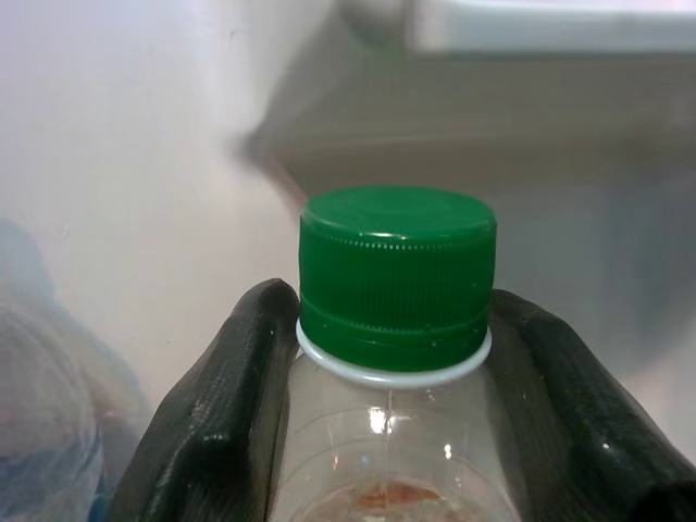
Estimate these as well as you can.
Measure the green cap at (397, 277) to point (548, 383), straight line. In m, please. 0.027 m.
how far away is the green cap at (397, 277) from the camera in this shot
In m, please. 0.060 m.
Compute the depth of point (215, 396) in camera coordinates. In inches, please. 2.4 in.
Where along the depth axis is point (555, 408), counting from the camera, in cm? 6.2 cm.
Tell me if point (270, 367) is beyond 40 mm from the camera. Yes.
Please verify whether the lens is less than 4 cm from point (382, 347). No.
